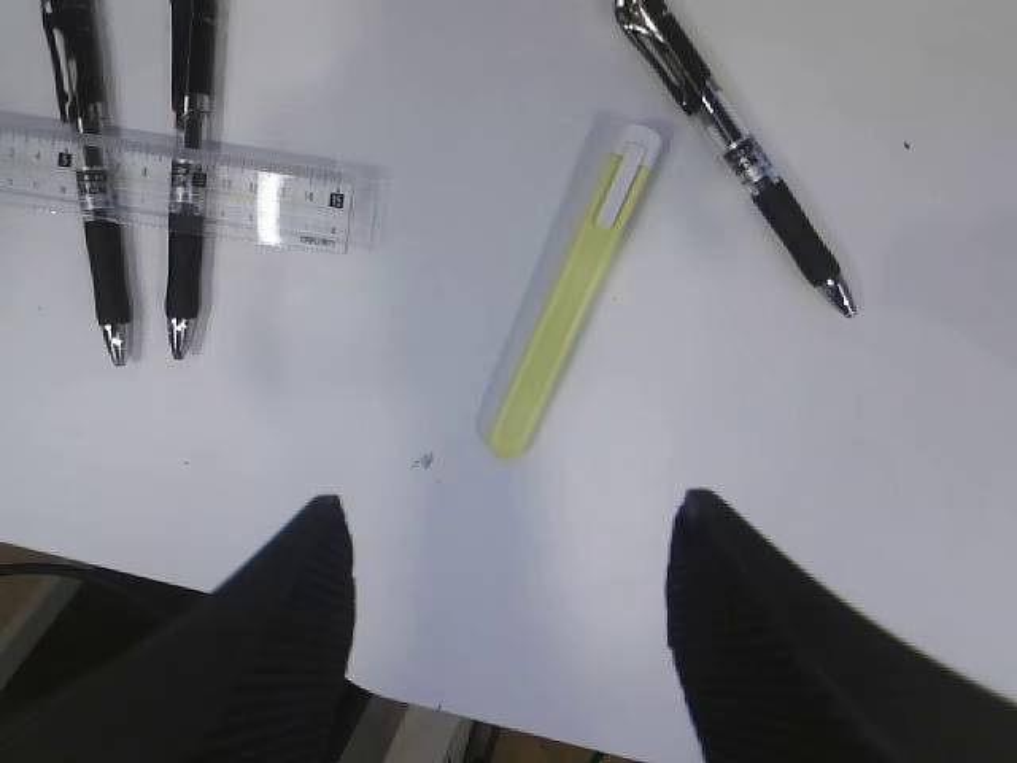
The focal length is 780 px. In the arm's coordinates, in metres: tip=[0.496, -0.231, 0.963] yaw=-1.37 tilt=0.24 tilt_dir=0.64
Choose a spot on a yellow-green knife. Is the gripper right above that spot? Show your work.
Yellow-green knife: at (574, 302)
Spot straight below the gripper: (541, 325)
Error right in the image ≈ 0.012 m
Error up in the image ≈ 0.008 m
Image right, in the arm's axes = (cos(yaw), sin(yaw)) = (cos(-1.37), sin(-1.37)) = (0.199, -0.980)
Image up, in the arm's axes = (-sin(yaw), cos(yaw)) = (0.980, 0.199)
Move = error right × image right + error up × image up = 0.012 × (0.199, -0.980) + 0.008 × (0.980, 0.199) = (0.010, -0.010) m
New position = tip + move = (0.496, -0.231) + (0.010, -0.010) = (0.506, -0.241) m
Distance to move = √(0.010² + (-0.010)²) = 0.014 m
Lined up (within 0.02 m)? 0.014 < 0.02, so yes
